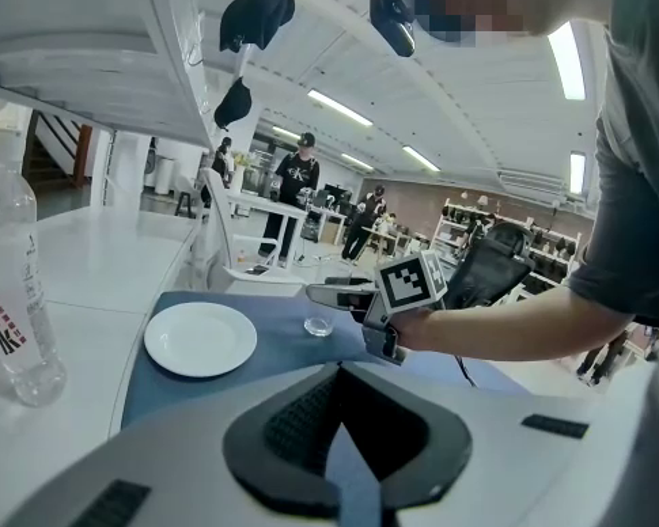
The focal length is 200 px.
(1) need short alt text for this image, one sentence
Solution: A person reaches over a table in a busy white workshop with a marker-tagged device at their hand.
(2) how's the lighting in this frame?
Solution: Bright, overhead indoor lights
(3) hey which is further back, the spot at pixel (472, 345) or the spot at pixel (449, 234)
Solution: the spot at pixel (449, 234)
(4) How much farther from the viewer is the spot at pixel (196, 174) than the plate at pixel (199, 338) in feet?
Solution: 11 feet
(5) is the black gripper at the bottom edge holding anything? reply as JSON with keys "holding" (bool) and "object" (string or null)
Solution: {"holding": false, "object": null}
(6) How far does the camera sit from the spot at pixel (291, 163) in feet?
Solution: 7 feet
